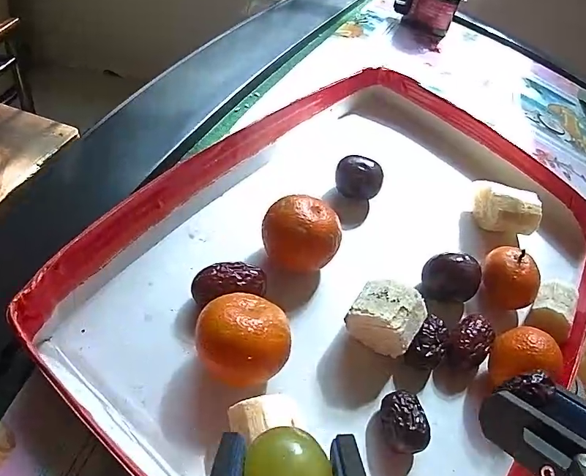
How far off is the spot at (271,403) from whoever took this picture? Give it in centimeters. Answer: 14.4
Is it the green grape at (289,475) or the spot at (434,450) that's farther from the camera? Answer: spot at (434,450)
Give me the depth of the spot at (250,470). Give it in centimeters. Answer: 9.5
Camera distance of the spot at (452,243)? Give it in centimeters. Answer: 24.1
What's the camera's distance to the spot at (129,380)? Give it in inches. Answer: 6.5
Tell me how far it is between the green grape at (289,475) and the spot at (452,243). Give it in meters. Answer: 0.181
